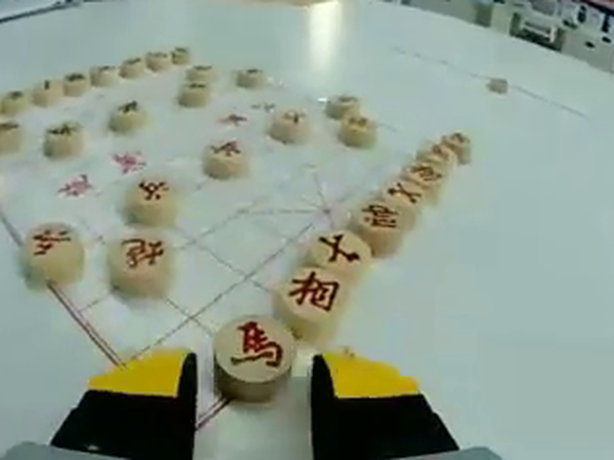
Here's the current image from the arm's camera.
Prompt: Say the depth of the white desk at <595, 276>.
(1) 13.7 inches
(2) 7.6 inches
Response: (2)

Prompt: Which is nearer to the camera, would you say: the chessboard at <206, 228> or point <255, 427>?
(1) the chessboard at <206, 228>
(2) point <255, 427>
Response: (2)

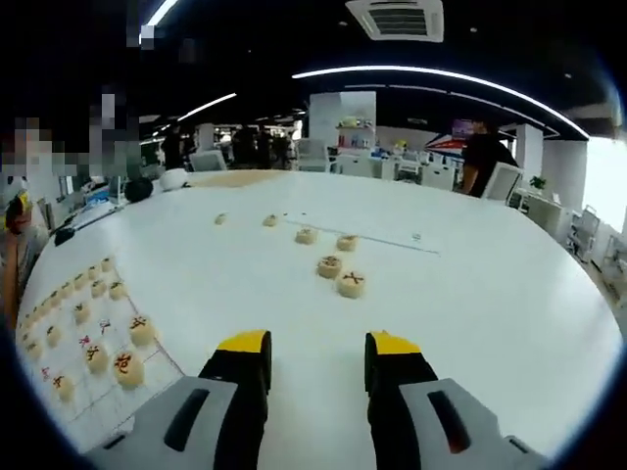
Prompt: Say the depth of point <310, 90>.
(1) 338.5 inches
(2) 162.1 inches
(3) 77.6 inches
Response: (2)

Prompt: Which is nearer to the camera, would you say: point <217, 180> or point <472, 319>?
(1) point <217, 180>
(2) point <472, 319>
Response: (2)

